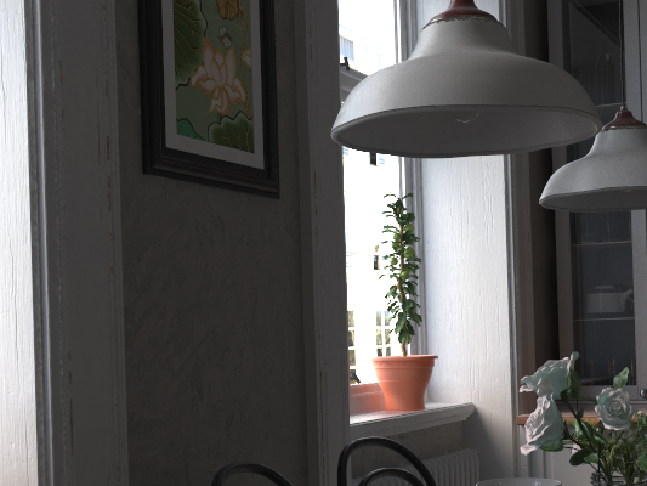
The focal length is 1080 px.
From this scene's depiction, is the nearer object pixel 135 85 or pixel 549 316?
pixel 135 85

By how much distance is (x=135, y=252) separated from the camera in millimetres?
2324

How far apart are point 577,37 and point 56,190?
308 centimetres

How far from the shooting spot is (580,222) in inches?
179

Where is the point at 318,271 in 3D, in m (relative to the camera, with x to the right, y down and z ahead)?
(-0.01, 0.08, 2.91)

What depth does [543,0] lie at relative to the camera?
4.84 metres

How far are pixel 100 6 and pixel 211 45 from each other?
1.31 feet

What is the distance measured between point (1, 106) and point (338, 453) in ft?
4.33

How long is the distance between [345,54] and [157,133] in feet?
30.8

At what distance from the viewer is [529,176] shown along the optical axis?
4545 millimetres

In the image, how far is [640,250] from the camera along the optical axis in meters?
4.41

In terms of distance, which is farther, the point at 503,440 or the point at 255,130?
the point at 503,440

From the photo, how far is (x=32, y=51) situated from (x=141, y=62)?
0.31 m

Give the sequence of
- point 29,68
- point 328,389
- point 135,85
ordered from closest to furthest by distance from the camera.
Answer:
1. point 29,68
2. point 135,85
3. point 328,389

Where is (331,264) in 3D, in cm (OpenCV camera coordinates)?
(2, 6, 298)

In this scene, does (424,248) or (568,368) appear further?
(424,248)

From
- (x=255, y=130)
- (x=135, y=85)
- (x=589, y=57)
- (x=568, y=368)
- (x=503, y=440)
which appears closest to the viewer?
(x=568, y=368)

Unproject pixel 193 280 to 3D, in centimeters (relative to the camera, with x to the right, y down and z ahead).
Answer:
(-29, 9, 249)

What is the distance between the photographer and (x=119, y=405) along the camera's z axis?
219cm

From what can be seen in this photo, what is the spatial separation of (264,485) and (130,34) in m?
1.11

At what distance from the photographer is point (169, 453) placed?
2364 millimetres

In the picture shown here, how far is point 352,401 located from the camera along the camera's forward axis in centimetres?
383

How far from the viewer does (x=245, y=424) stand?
8.59 feet
